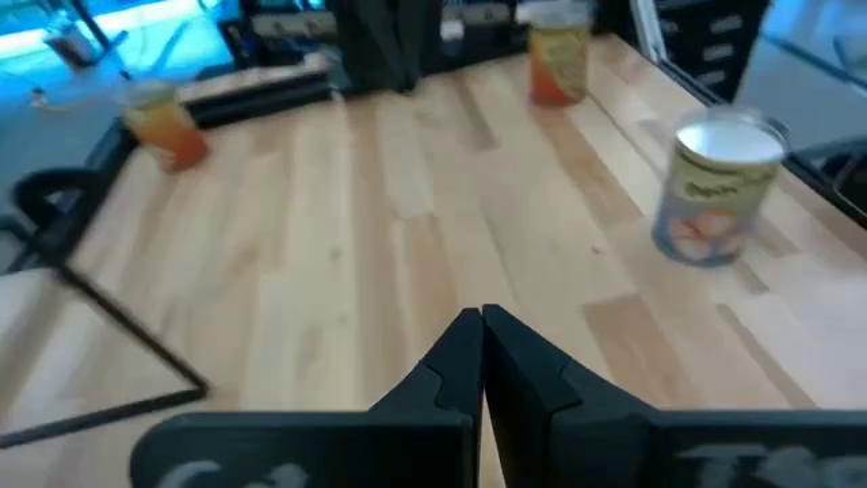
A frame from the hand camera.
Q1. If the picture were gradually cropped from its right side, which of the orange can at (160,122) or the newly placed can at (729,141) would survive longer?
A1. The orange can.

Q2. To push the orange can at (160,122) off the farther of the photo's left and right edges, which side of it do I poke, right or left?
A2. Left.

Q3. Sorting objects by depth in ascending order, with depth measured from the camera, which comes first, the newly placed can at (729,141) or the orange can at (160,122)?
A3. The newly placed can.

